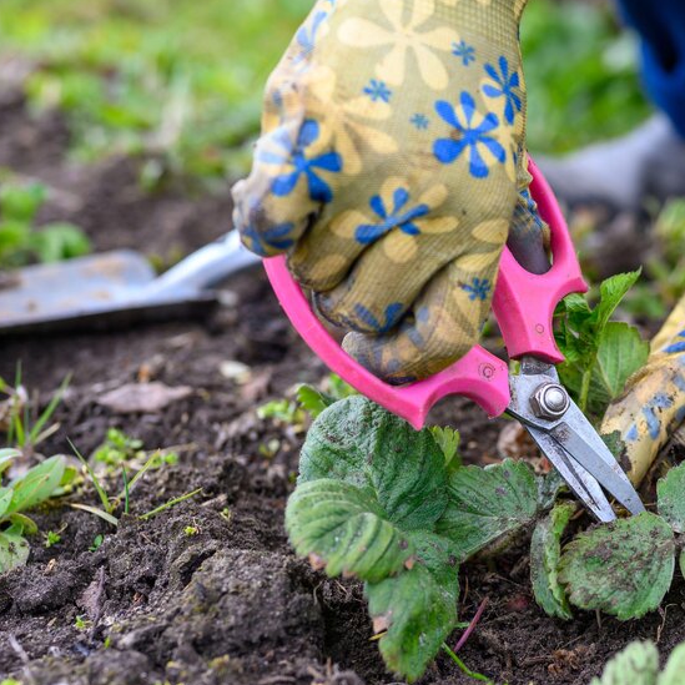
In terms of depth, which comes first from the camera: the metal trowel at (59, 293) or the pruning shears at (495, 372)? Reply in plain English. The pruning shears is closest.
Is the width of the pruning shears at (495, 372) above 6 centimetres? Yes
